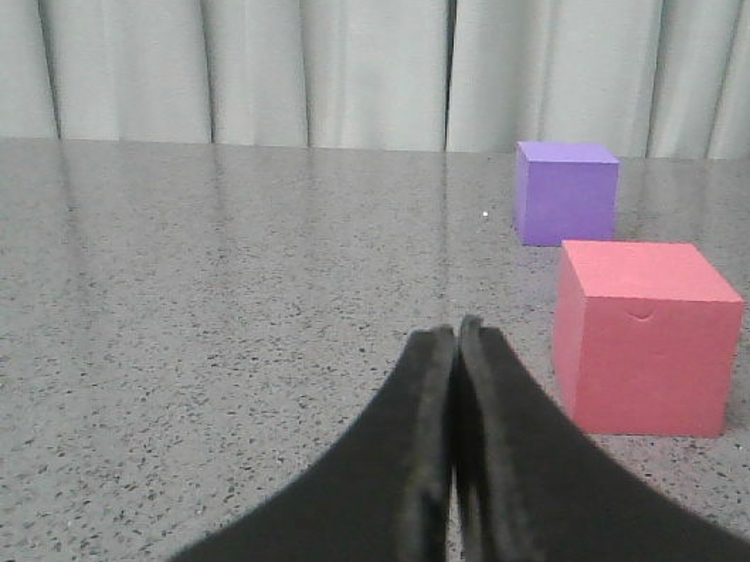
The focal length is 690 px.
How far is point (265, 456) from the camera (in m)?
0.258
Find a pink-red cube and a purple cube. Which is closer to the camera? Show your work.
Pink-red cube: pixel (647, 315), depth ≈ 26.1 cm
Purple cube: pixel (564, 196), depth ≈ 46.3 cm
Depths: 26.1 < 46.3
Closer to the camera: pink-red cube
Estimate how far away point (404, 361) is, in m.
0.106
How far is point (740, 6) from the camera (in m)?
0.690
